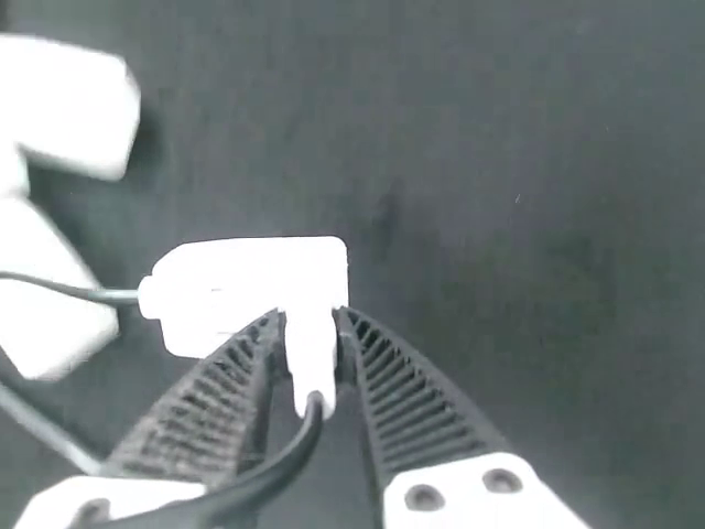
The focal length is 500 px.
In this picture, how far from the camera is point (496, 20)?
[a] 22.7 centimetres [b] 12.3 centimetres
[a] 22.7 centimetres
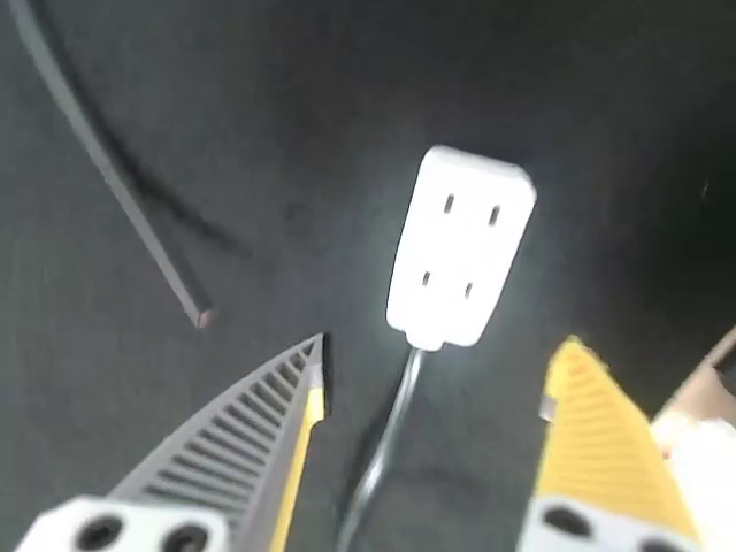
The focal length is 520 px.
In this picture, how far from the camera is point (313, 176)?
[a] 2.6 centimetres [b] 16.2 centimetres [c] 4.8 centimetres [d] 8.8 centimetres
[b] 16.2 centimetres
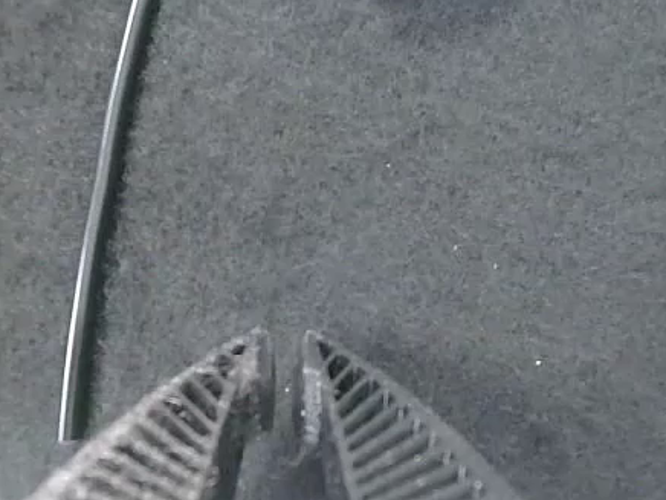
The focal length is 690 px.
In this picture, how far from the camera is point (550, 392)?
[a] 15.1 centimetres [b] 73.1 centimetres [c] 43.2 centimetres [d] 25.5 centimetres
[a] 15.1 centimetres
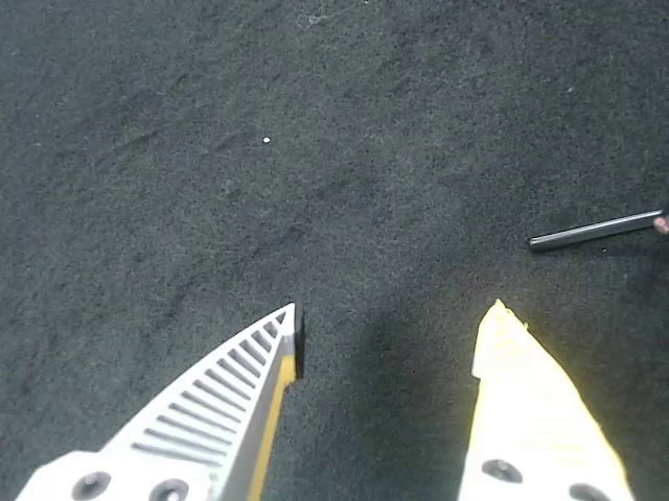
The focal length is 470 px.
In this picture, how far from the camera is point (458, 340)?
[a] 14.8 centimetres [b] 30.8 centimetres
[a] 14.8 centimetres
